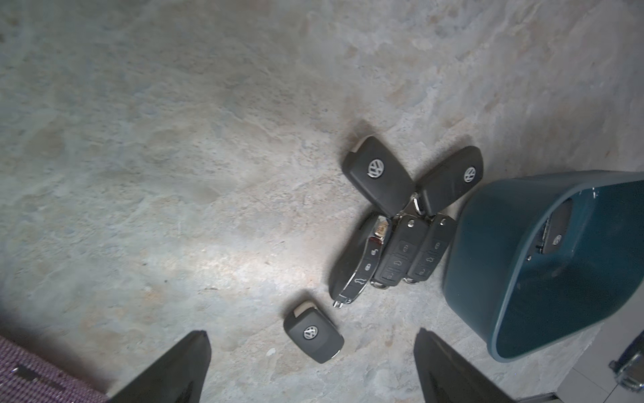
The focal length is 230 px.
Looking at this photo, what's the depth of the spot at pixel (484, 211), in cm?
approx. 19.8cm
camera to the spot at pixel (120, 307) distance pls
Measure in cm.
approx. 14.9cm
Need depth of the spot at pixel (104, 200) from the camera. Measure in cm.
approx. 12.8cm
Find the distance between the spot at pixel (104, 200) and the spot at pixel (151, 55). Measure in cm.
approx. 7.8cm
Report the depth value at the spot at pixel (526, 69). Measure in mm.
approx. 192mm
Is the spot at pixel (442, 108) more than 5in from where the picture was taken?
yes
